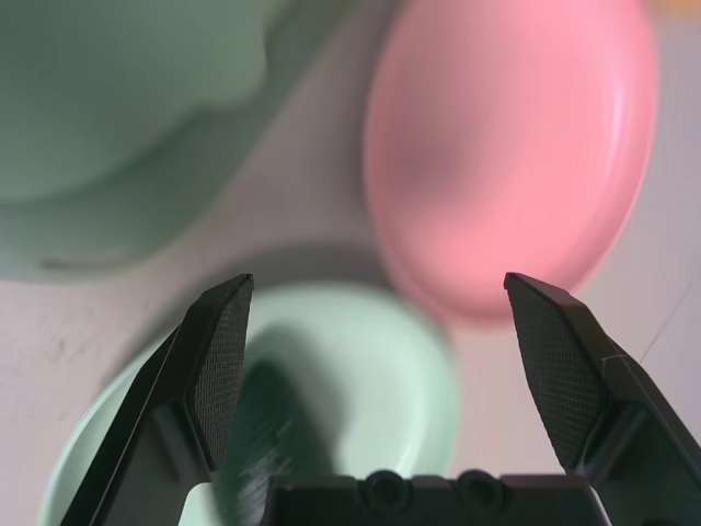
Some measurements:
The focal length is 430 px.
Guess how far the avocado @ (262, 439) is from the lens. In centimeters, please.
About 20.7 centimeters.

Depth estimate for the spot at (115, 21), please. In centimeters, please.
About 14.6 centimeters.

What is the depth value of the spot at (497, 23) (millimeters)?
About 198 millimeters.

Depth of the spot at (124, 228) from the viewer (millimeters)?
About 164 millimeters.

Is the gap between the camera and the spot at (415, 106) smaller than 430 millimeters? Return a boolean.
True

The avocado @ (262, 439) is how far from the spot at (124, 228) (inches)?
About 4.6 inches.

